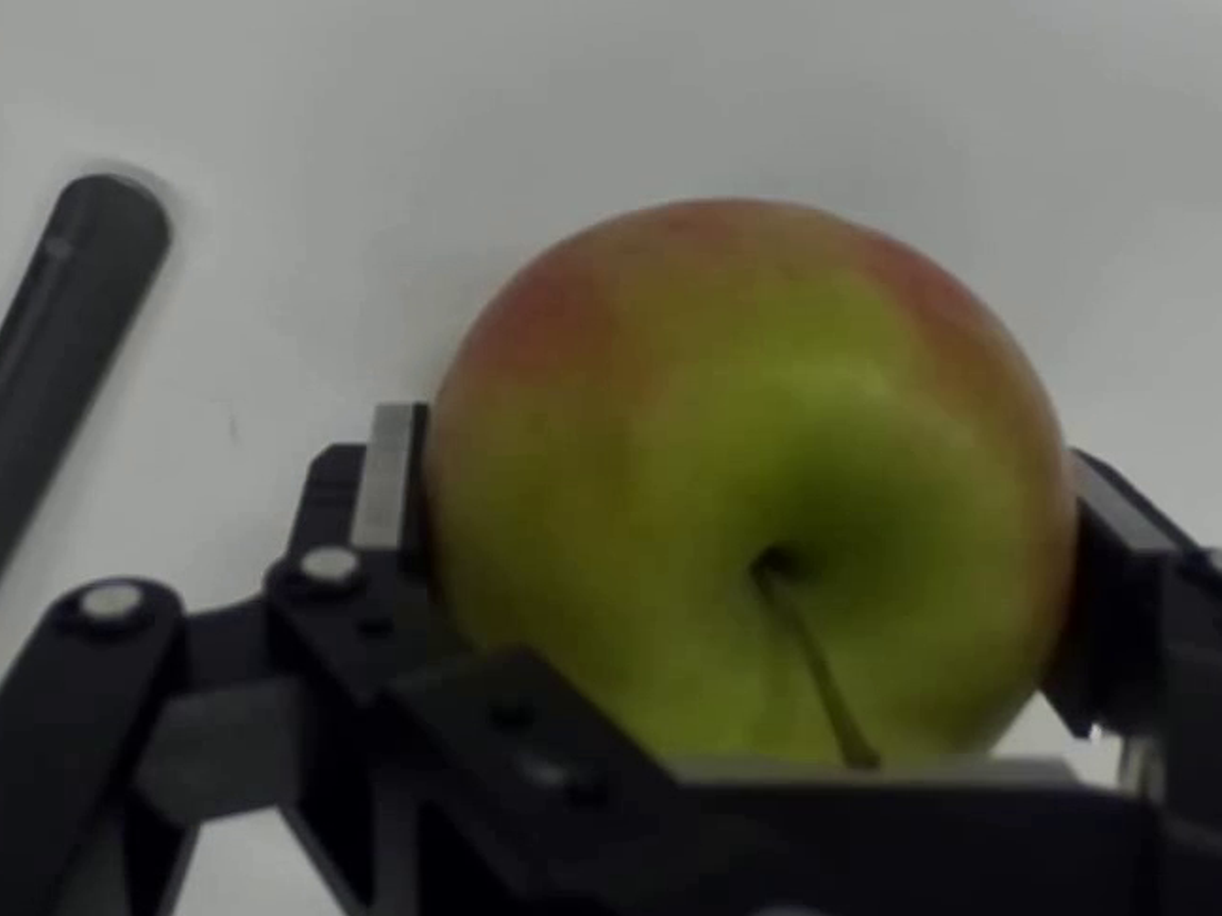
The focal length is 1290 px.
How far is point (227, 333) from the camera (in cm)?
17.5
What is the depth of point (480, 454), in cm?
13.4
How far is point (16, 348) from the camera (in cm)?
17.3
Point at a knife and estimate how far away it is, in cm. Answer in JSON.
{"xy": [101, 246], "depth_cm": 17.2}
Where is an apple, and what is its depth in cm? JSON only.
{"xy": [746, 459], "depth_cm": 12.5}
